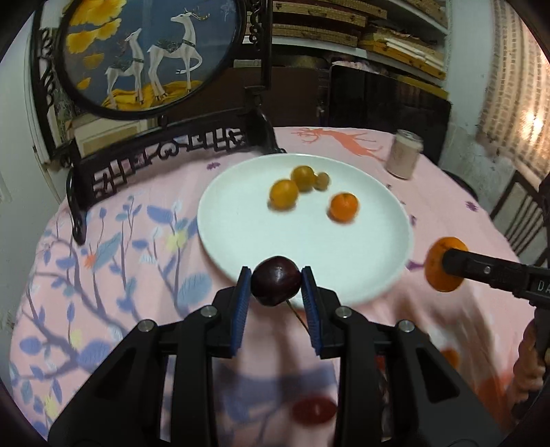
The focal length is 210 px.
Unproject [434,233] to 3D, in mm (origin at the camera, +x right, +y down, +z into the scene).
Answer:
(243, 24, 255)

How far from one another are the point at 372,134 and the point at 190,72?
508 millimetres

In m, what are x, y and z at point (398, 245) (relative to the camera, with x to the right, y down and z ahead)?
(0.141, 0.031, 0.210)

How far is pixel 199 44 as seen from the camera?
22.7cm

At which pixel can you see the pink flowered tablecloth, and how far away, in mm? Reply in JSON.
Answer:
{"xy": [113, 272], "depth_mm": 187}

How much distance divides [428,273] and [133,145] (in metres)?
0.399

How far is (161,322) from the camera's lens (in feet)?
0.507

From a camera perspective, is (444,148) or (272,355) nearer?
(272,355)

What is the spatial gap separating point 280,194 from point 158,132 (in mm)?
217

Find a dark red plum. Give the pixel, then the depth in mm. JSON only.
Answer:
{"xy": [275, 281], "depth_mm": 110}

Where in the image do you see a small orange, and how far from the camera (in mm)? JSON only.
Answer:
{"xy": [344, 206], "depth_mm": 245}

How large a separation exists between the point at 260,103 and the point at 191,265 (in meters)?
0.312

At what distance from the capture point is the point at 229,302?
8.7 cm

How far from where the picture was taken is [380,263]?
207 millimetres

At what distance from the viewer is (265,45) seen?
27.8 cm

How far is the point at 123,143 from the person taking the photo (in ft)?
0.821

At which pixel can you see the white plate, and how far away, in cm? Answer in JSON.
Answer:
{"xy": [247, 237], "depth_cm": 23.5}

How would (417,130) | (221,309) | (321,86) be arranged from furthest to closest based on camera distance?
(417,130) → (321,86) → (221,309)

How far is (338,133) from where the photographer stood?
0.512m

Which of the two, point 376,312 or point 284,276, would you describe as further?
point 376,312

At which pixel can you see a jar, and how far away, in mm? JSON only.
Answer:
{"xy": [403, 154], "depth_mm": 339}

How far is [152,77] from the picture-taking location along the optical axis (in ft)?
0.715
